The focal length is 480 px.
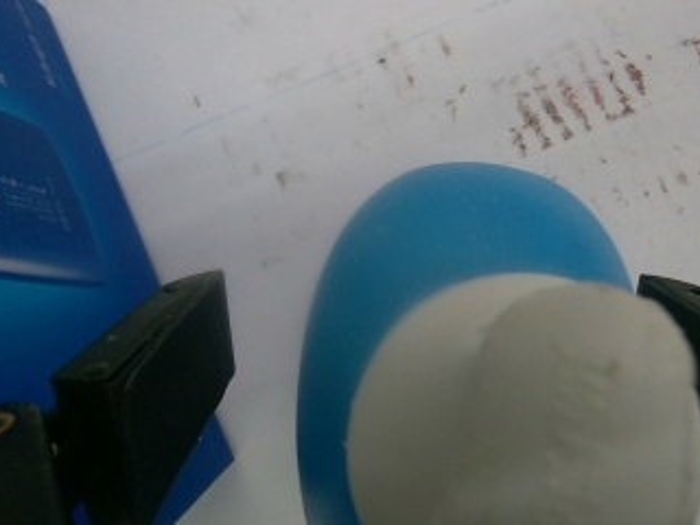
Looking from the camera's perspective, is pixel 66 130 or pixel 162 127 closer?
pixel 66 130

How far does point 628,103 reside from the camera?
0.732ft

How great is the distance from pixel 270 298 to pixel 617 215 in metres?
0.174

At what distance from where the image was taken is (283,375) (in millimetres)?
233

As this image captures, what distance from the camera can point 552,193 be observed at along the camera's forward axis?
22.1cm

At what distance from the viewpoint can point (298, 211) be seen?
0.770 ft

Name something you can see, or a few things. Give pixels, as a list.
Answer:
- white cap (528, 403)

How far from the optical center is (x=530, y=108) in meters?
0.227

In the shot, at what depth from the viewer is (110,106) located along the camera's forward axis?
0.245 metres

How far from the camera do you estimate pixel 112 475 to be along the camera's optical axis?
6.6cm

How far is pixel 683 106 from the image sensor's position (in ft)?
0.724

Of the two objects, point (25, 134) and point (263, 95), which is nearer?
point (25, 134)

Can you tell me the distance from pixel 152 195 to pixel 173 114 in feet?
0.137

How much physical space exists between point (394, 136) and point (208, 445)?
0.549ft

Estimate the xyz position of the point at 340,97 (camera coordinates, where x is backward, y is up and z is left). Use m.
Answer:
(-0.235, 0.081, 0.005)

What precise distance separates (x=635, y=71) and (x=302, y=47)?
6.48 inches

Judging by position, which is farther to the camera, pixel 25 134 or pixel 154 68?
pixel 154 68

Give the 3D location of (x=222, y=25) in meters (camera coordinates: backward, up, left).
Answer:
(-0.241, 0.119, 0.064)
